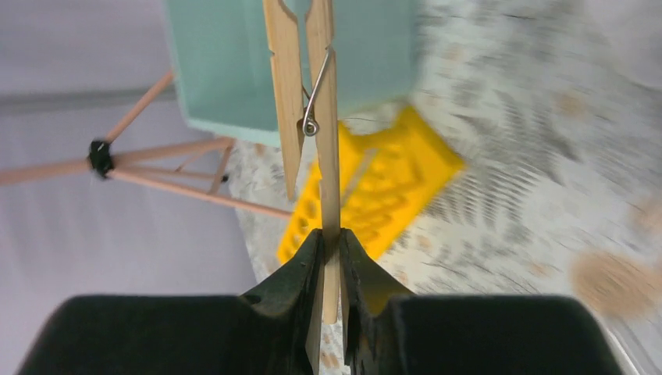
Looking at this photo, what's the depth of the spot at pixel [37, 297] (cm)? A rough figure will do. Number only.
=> 66
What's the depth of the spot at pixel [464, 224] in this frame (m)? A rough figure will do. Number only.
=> 0.30
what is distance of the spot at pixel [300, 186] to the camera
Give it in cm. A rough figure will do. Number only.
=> 53
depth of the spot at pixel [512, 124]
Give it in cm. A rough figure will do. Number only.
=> 24
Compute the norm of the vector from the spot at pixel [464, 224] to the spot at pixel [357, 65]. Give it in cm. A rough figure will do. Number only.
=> 16
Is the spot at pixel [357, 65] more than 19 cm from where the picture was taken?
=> yes
